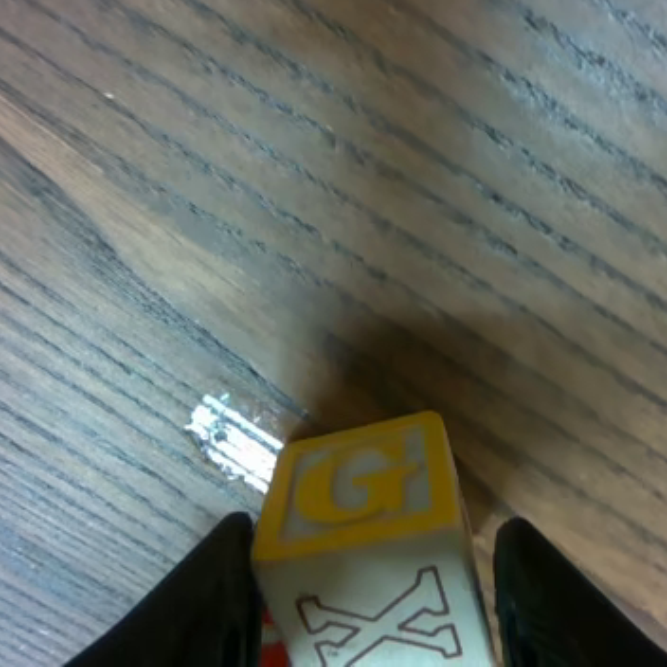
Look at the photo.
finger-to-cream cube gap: 0.6 inches
